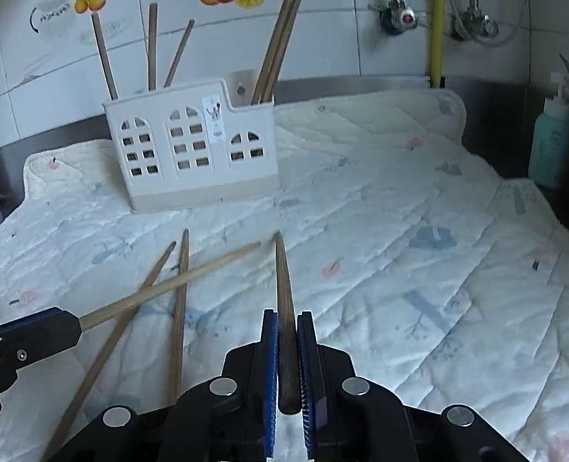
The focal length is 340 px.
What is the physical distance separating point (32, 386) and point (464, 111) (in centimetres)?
63.1

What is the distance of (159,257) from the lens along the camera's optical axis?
306mm

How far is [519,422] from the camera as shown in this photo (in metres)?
0.13

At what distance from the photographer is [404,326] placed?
8.02 inches

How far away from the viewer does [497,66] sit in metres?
0.45

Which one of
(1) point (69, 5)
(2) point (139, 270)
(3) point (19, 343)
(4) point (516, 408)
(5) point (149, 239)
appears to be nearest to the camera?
(3) point (19, 343)

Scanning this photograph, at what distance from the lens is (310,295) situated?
242 millimetres

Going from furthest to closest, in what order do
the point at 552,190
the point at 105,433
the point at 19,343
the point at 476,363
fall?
1. the point at 552,190
2. the point at 476,363
3. the point at 19,343
4. the point at 105,433

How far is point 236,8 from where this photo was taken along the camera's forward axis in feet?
1.43

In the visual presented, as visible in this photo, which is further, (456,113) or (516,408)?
(456,113)

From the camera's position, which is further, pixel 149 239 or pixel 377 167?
pixel 377 167

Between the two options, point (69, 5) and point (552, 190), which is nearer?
point (552, 190)

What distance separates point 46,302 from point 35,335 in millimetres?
177

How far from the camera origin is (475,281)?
0.751ft

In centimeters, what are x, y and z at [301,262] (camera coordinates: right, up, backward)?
(1.4, -2.6, -27.8)

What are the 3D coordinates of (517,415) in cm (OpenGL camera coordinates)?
(12.5, -9.8, -13.1)

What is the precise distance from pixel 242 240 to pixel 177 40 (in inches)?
14.31

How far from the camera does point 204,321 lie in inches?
9.04

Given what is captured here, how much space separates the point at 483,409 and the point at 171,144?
37.0cm

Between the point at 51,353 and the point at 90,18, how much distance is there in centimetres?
55.7

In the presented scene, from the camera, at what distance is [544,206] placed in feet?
0.97

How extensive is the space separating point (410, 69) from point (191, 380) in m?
0.52

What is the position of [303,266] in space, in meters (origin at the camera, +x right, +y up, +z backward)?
(0.015, -0.028, -0.274)
